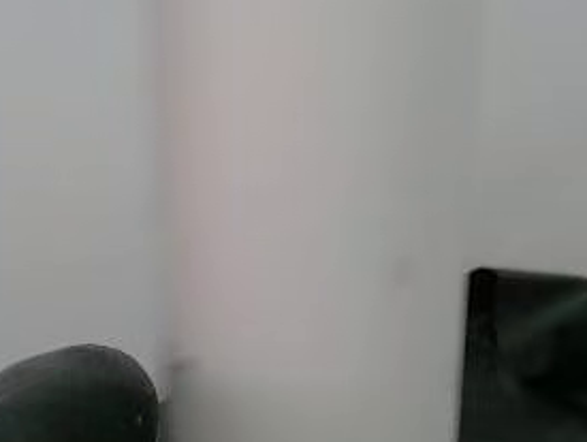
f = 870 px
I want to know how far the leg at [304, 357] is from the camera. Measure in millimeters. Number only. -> 93
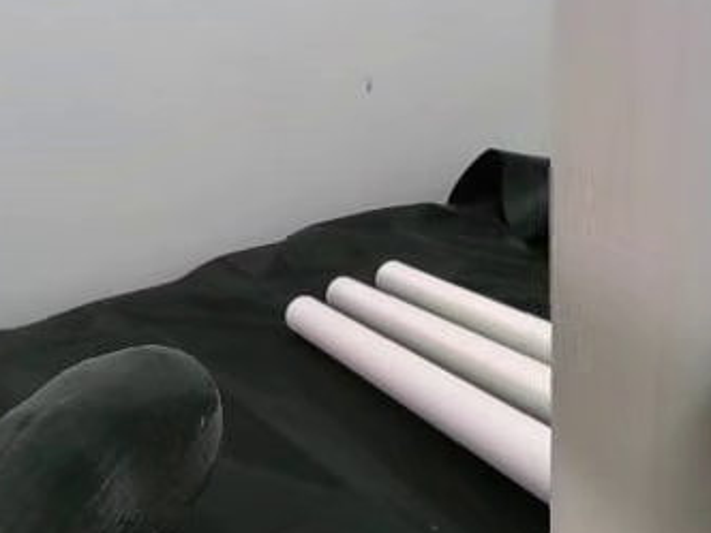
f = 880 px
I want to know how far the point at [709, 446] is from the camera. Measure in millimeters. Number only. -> 98
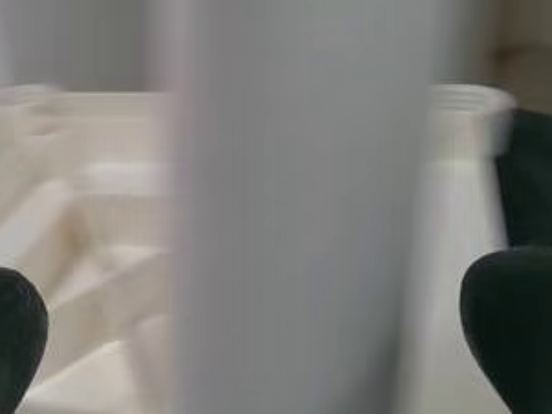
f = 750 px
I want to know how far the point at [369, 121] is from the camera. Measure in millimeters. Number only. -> 86
